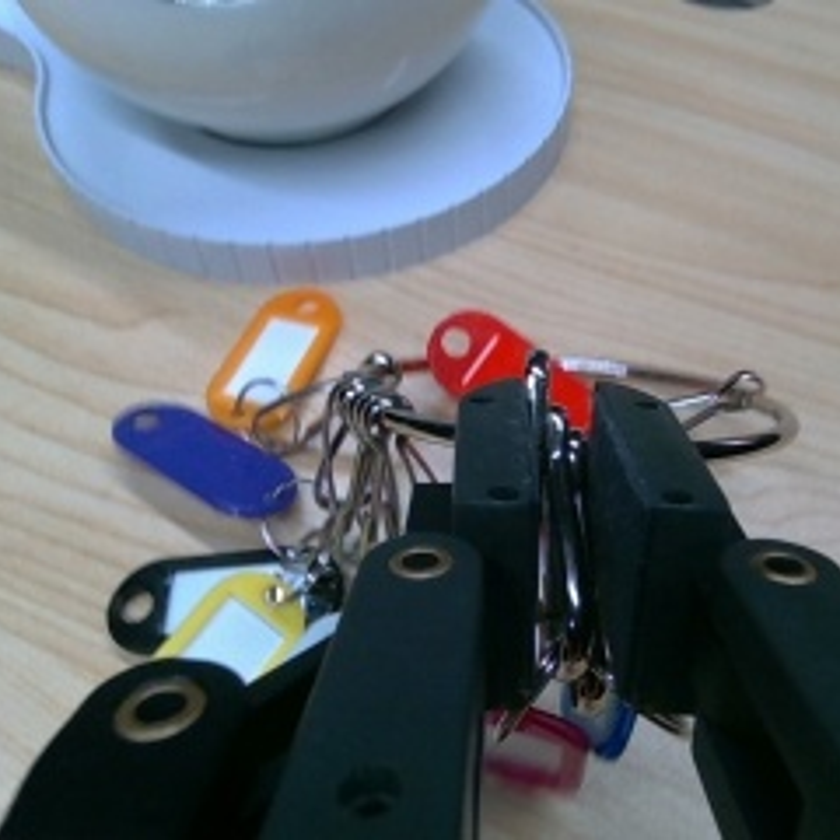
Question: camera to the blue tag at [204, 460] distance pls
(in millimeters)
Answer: Roughly 167 millimeters.

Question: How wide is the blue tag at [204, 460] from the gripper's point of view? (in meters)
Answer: 0.016 meters or so.

